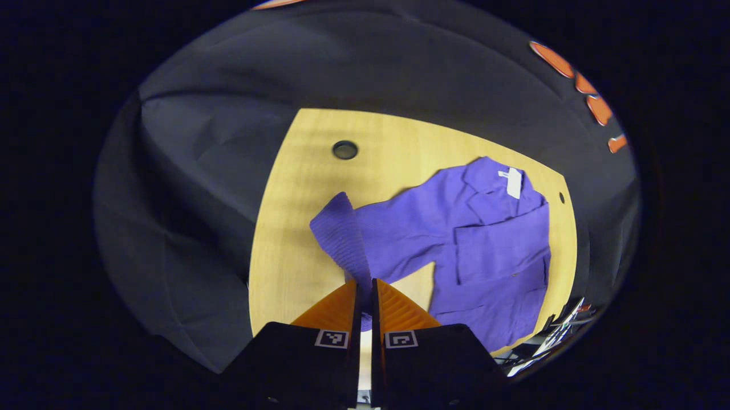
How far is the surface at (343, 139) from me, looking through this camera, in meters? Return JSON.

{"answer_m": 0.381}

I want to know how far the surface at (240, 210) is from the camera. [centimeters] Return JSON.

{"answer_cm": 66.1}

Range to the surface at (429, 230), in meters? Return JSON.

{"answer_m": 0.325}

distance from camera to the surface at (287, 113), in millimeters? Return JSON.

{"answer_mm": 392}

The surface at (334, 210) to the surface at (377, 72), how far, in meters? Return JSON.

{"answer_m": 0.313}

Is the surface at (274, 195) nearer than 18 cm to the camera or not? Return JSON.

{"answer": false}

